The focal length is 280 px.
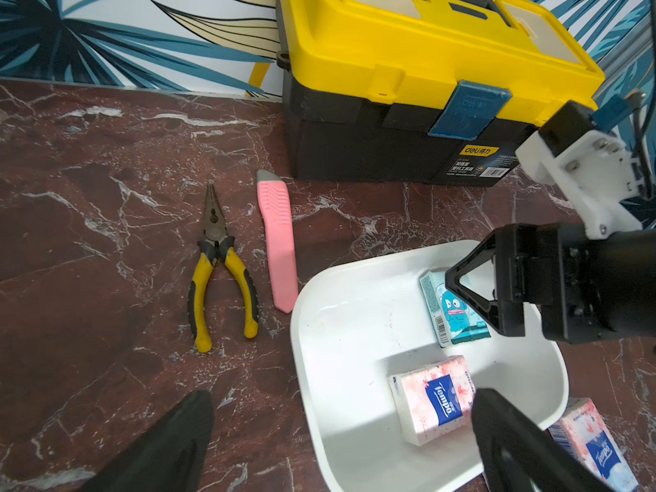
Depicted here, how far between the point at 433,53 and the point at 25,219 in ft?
1.248

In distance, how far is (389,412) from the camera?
0.253m

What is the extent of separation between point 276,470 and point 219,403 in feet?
0.218

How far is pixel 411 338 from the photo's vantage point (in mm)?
290

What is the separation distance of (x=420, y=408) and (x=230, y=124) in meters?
0.371

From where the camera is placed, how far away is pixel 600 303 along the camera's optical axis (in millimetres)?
152

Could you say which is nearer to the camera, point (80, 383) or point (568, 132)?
point (568, 132)

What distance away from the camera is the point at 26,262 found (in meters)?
0.243

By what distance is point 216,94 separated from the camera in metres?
0.396

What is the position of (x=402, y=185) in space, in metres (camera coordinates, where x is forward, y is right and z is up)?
(0.394, 0.110, 0.083)

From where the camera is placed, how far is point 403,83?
23.5 cm

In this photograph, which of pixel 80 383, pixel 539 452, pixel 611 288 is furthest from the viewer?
pixel 80 383

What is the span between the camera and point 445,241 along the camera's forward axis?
1.206 feet

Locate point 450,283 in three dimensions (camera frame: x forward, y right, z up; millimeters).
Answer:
(239, 109, -31)

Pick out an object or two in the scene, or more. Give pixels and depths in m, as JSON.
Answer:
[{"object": "pink pack", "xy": [433, 398], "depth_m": 0.240}, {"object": "pink bar", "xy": [279, 238], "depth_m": 0.296}]

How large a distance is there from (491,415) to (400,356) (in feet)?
0.676

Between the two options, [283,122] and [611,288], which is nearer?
[611,288]

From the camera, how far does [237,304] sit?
0.267 metres
